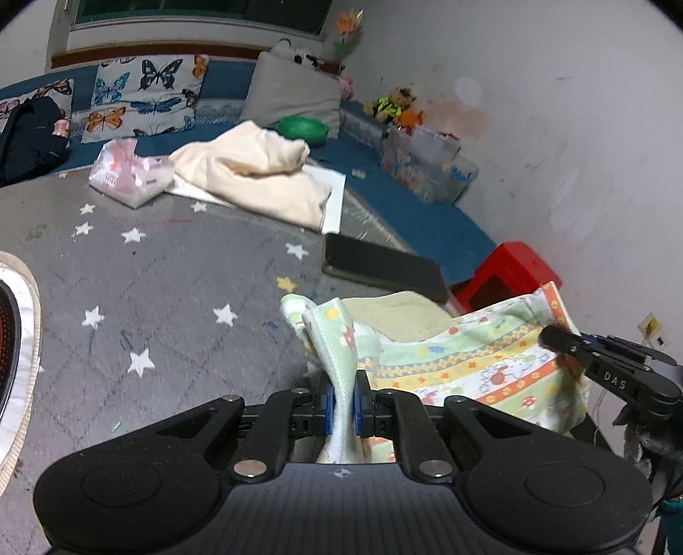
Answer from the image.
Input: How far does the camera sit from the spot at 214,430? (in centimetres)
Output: 7 cm
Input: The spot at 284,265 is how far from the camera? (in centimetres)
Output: 34 cm
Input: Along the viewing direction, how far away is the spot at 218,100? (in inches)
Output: 56 in
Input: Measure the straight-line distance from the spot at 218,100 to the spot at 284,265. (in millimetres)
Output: 1657 mm
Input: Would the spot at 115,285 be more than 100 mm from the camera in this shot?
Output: Yes
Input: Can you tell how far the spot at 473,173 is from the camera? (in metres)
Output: 1.37 m
